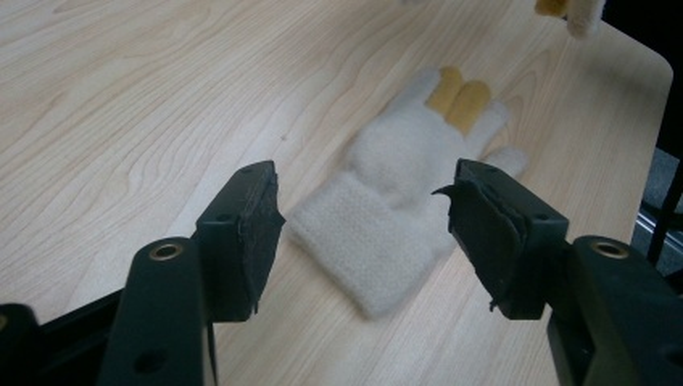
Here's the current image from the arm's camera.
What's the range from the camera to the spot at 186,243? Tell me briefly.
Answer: 7.4 centimeters.
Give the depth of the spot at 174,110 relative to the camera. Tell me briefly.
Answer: Somewhere near 22.5 centimeters.
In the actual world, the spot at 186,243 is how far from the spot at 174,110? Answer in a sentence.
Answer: It's about 18.0 centimeters.
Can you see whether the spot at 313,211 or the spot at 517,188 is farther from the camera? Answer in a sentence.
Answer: It would be the spot at 313,211.
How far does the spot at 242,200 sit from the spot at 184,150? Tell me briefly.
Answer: Roughly 15.3 centimeters.
